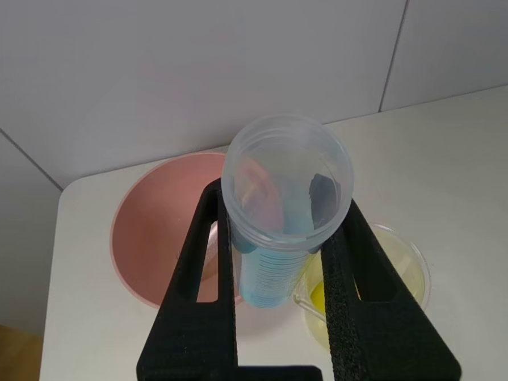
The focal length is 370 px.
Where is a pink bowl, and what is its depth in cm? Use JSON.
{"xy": [153, 216], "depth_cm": 35.5}
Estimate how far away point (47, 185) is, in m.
0.452
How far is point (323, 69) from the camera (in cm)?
36.5
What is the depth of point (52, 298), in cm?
37.5
